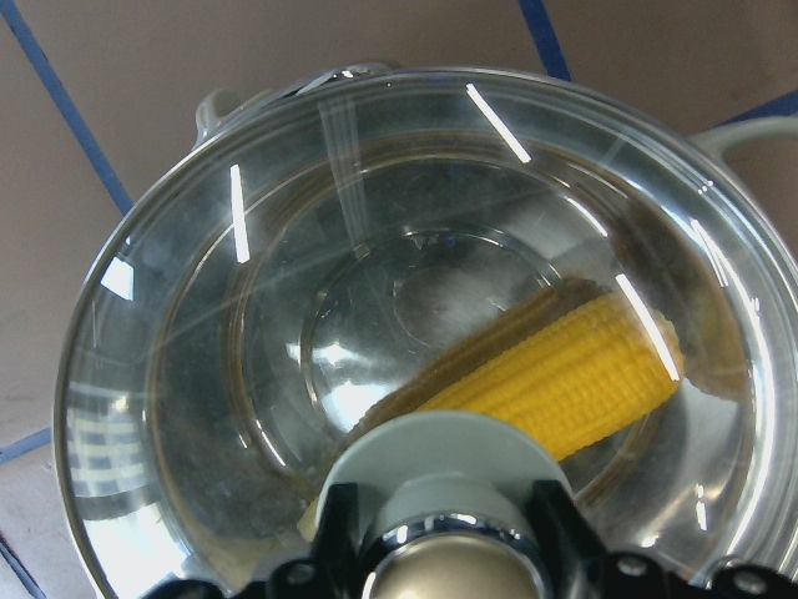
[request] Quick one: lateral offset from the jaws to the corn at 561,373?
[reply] right: 49 millimeters
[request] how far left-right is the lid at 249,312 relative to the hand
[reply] left: 78 millimeters
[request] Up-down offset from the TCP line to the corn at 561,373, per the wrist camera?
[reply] up: 24 millimeters
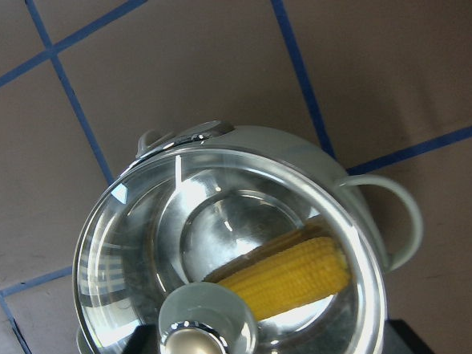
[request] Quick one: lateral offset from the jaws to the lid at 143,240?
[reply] left: 101 millimeters
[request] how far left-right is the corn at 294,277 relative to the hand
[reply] right: 32 millimeters
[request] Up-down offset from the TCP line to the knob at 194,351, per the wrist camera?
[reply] down: 41 millimeters
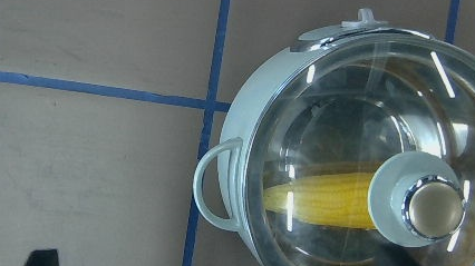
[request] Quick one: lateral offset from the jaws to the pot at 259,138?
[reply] right: 54 millimeters
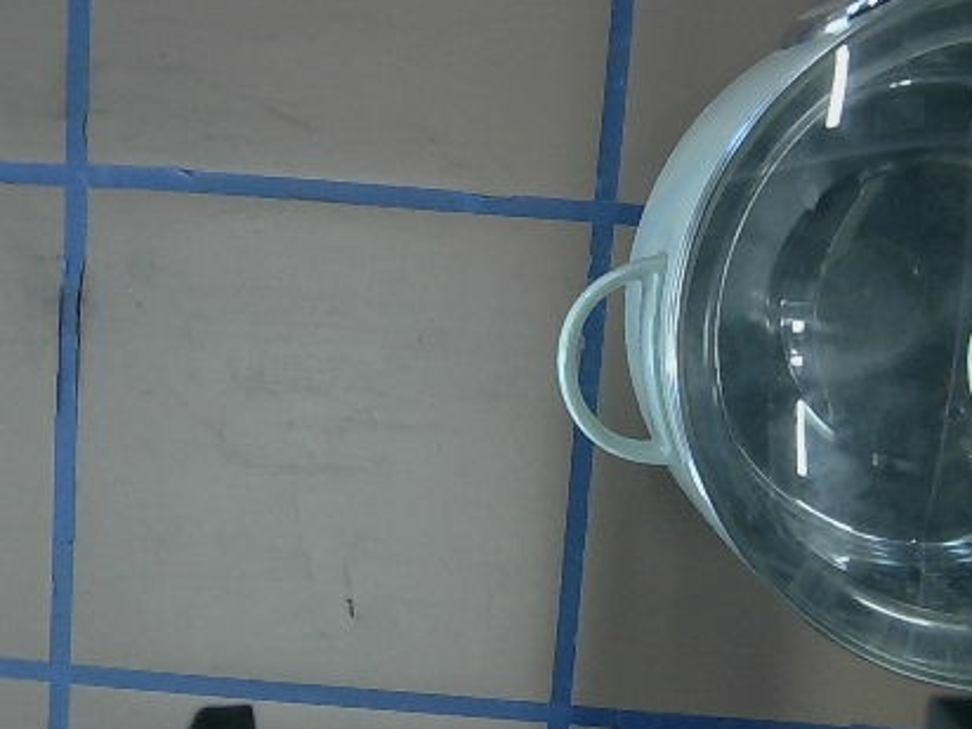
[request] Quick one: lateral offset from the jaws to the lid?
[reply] right: 141 millimeters
